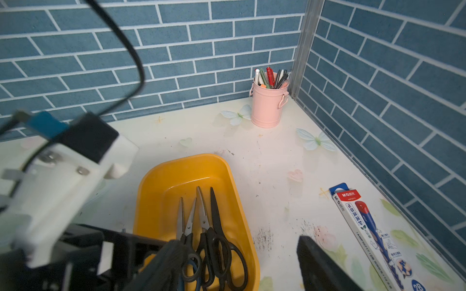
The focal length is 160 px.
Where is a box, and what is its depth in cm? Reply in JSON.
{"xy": [392, 267], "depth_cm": 26.0}
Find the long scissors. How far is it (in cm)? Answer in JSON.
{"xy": [217, 263], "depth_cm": 25.6}
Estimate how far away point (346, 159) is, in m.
0.417
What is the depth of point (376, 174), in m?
0.419
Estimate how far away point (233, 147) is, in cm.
44.6
